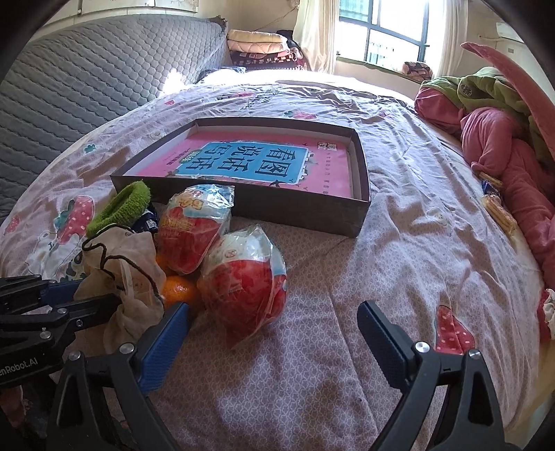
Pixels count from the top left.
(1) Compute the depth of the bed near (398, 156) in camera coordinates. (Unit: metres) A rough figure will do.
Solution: 0.31 m, roughly.
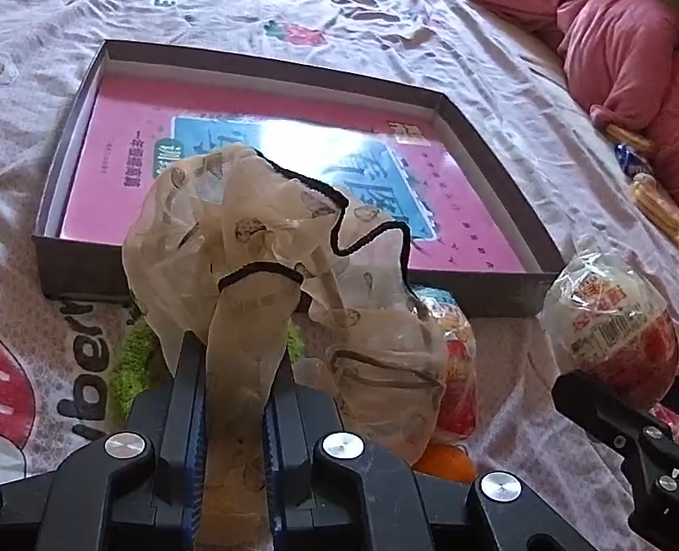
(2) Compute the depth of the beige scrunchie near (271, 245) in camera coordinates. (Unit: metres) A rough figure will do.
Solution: 0.11 m, roughly.
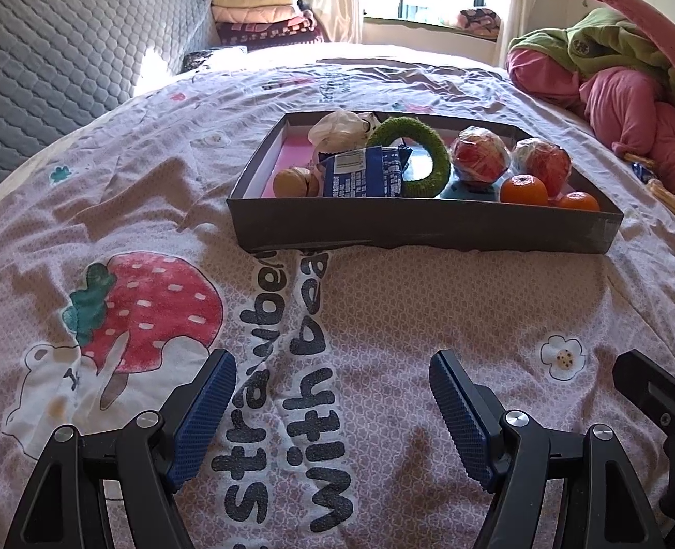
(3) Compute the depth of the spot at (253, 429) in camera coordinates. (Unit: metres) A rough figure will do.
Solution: 0.12 m, roughly.
